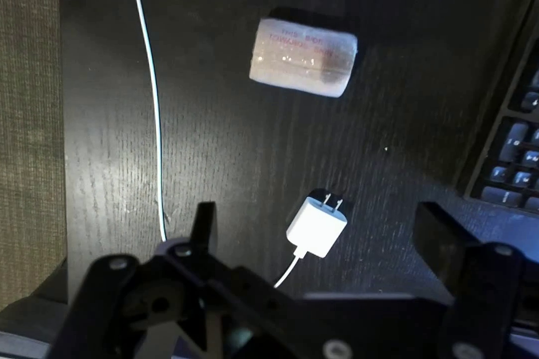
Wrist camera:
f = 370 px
Treating the image as a 2D array with row 0 at the bottom, is the plastic-wrapped tan roll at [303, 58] in a lower-numbered row than the white charger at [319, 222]?
No
If you rotated this photo by 180 degrees, would the plastic-wrapped tan roll be the higher of the two, compared with the white charger?
No
